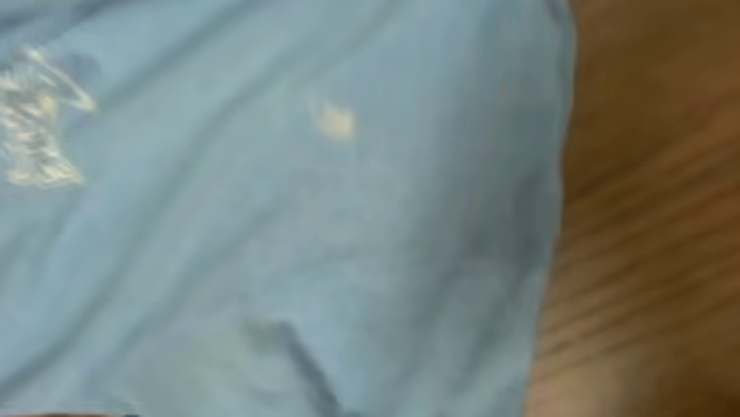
Question: What is the Euclidean distance between the spot at pixel column 64, row 83 and the spot at pixel column 283, row 394 (millimeters)? A rough figure will do. Just the number.
Answer: 165

Question: Distance of the spot at pixel column 283, row 394 from the lens (millimeters)? A rough figure will do. Just the number.
Answer: 307

Question: Which of the spot at pixel column 515, row 26 and the spot at pixel column 268, row 319 is at the front, depth-wise?
Answer: spot at pixel column 515, row 26

Question: How far does the camera sit from the spot at pixel column 34, row 28 (millimeters)? A rough figure will do. Just the number.
Answer: 284

Question: What distance is the spot at pixel column 140, row 205 from the camera at (millimeters)? A rough figure will do. Just the number.
Answer: 297

Question: Need depth of the spot at pixel column 521, row 300 from the camera. Report lengths in millimeters. A rough figure will do. Just the number.
Answer: 282

